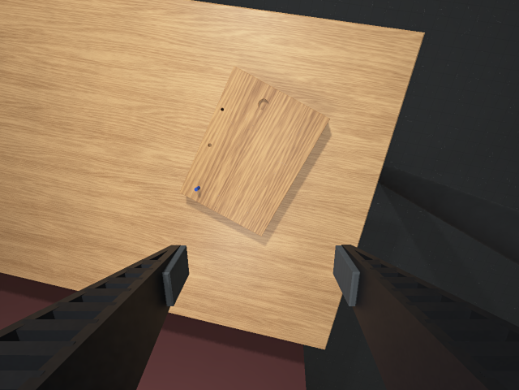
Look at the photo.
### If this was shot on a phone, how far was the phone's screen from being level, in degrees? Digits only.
17

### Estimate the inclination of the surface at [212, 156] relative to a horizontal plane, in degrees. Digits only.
0

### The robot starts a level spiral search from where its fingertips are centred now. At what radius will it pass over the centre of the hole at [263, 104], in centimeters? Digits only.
9

